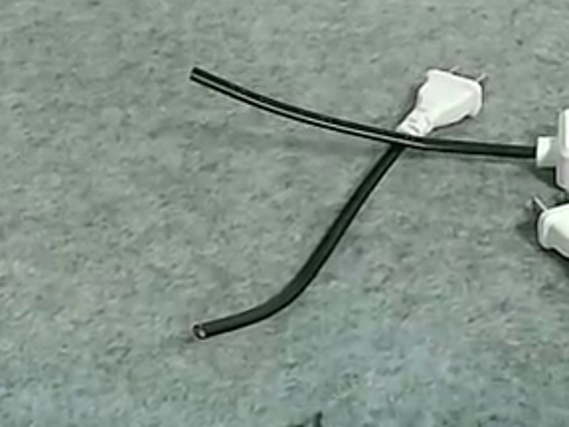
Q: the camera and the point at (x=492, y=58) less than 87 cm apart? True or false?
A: true
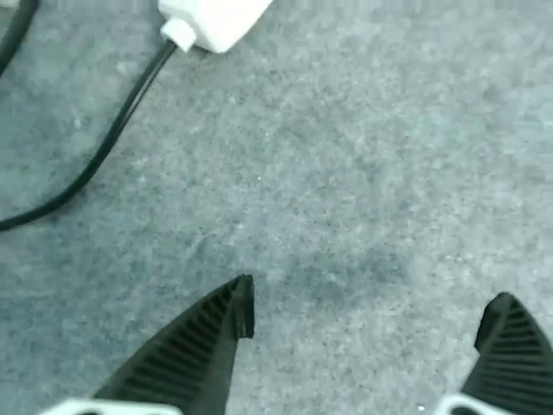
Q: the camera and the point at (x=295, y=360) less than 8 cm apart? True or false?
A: false
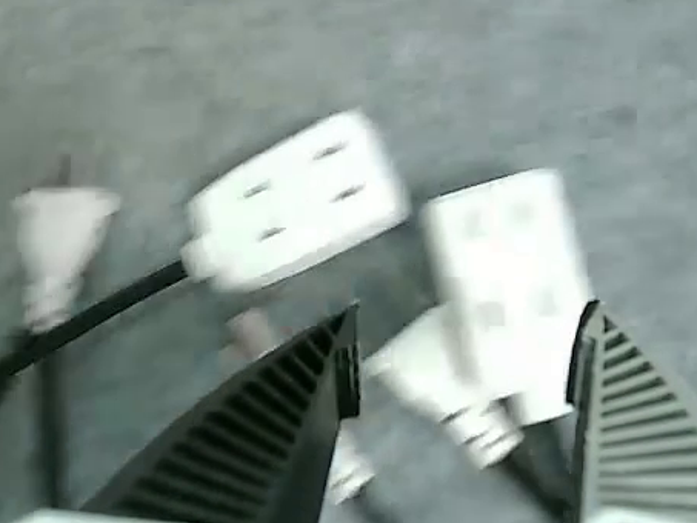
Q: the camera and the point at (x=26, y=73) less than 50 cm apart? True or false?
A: true
